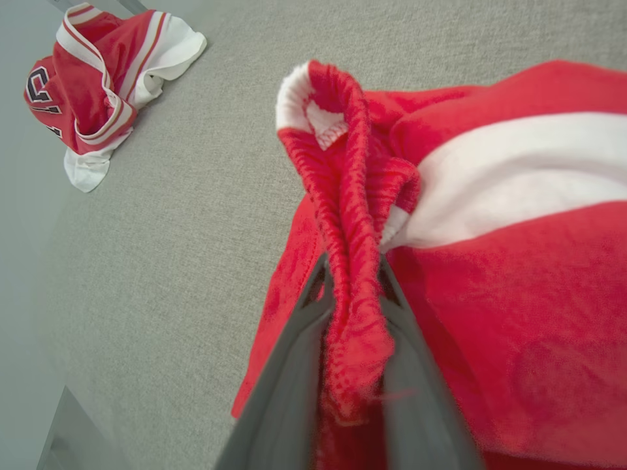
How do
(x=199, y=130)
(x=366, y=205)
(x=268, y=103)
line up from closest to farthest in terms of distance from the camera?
1. (x=366, y=205)
2. (x=268, y=103)
3. (x=199, y=130)

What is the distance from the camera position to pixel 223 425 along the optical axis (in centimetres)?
17.5

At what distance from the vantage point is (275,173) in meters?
0.195

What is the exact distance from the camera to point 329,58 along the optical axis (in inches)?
7.92

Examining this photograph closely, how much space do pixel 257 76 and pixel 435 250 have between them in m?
0.209

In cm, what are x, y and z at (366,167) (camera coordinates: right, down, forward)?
(1.6, -2.0, 9.3)

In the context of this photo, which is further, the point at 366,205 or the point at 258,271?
the point at 258,271

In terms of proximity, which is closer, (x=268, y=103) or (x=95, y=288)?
(x=268, y=103)

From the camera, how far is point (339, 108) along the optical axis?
94 millimetres

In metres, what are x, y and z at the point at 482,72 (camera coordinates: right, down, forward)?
(0.076, -0.073, 0.137)

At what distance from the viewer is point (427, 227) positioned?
0.091 m

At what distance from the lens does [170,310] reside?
0.224 metres

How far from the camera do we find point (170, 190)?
0.862ft

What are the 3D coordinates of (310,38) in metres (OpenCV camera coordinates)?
(-0.002, -0.137, 0.221)

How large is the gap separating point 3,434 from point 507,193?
116.3 cm

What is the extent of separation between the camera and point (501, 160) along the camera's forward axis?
3.01 inches

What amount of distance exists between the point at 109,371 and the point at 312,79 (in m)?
0.284

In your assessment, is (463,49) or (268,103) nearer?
(463,49)

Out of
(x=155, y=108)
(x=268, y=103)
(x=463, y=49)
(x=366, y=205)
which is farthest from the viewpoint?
(x=155, y=108)

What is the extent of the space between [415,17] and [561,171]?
14.5cm

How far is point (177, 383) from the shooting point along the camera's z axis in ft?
0.670

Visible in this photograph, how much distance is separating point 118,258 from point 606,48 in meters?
0.346

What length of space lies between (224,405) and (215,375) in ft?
0.056
